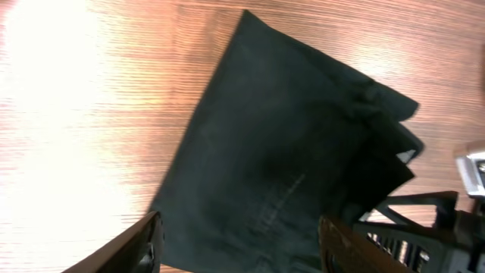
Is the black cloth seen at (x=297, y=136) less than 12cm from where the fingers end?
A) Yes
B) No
B

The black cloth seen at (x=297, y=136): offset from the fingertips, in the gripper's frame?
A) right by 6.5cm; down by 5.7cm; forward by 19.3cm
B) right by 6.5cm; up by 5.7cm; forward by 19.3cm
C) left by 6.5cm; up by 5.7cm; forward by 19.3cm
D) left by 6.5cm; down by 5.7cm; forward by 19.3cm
A

